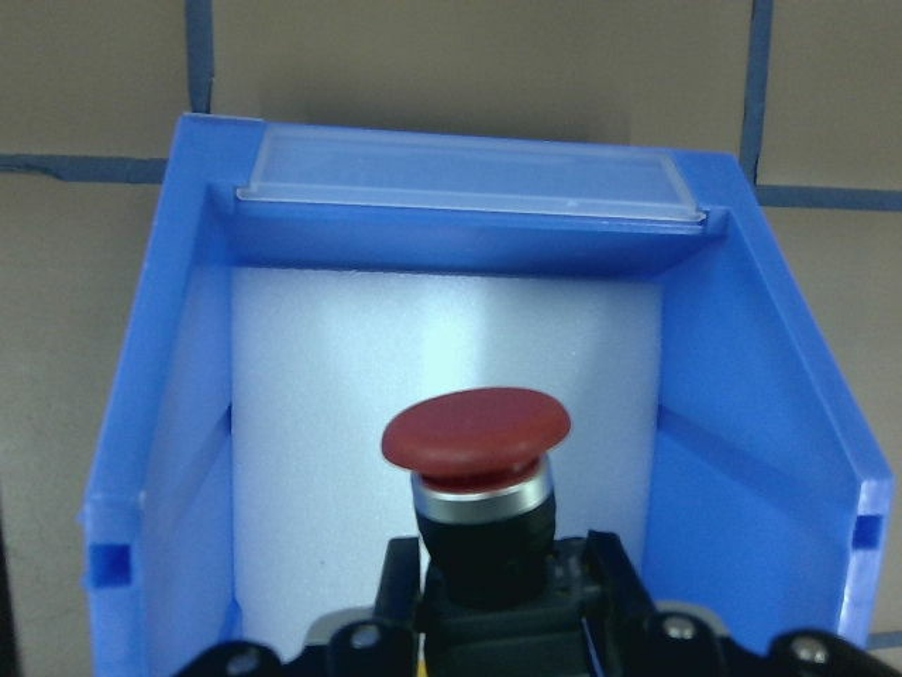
Longest side of the red-capped button @ [471, 440] — how long? Tell me briefly.
It's about 4.1 centimetres long.

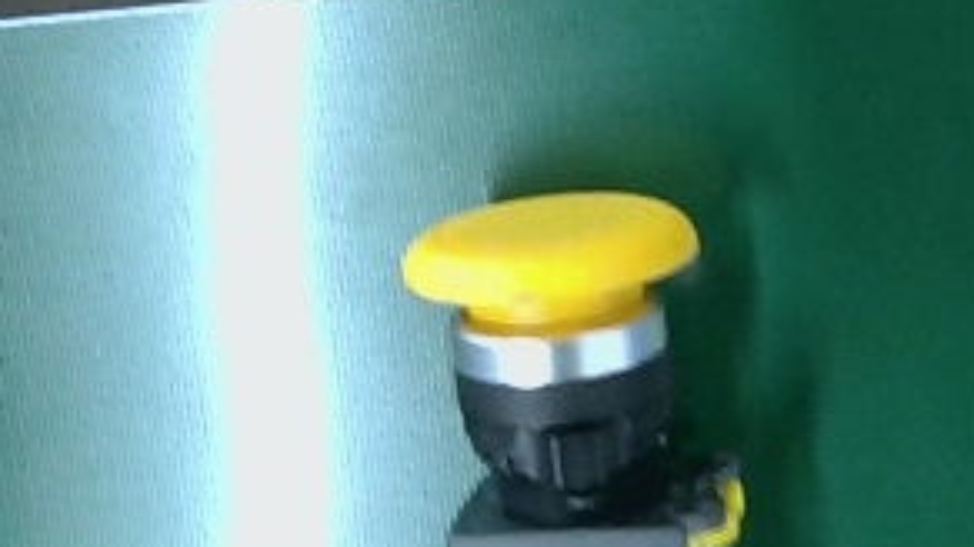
Longest side of the yellow-capped button @ [565, 261] — how long? Tell me briefly.
It's about 4.0 centimetres long.

